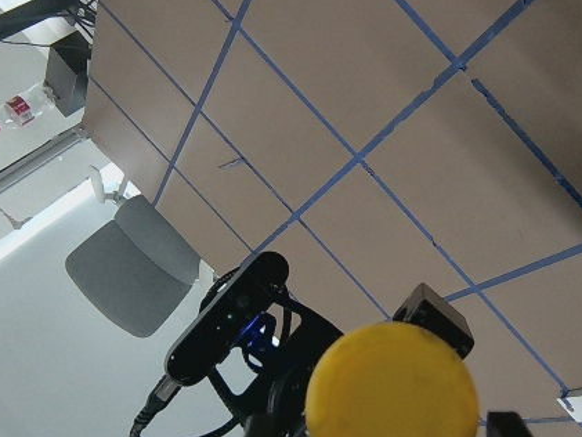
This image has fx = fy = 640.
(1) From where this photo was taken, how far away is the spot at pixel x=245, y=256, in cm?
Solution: 131.9 centimetres
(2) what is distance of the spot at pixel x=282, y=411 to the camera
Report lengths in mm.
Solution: 314 millimetres
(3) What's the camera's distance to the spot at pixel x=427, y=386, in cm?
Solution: 14.4 centimetres
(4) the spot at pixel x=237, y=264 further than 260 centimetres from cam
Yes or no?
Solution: no
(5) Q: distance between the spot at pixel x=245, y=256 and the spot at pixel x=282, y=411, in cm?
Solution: 100.9 centimetres
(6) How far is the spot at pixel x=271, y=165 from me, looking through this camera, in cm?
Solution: 102.5 centimetres
